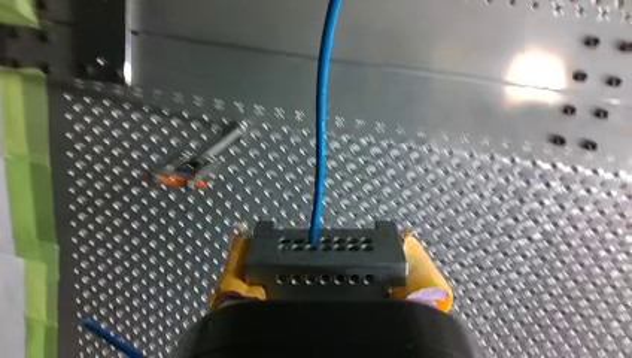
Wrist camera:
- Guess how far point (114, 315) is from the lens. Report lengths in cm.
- 53.3 cm
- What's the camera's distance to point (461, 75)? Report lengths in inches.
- 16.2 in
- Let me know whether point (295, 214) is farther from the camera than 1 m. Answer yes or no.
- No
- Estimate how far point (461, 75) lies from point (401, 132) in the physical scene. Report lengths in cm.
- 7.3 cm
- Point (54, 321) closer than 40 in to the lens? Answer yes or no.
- Yes
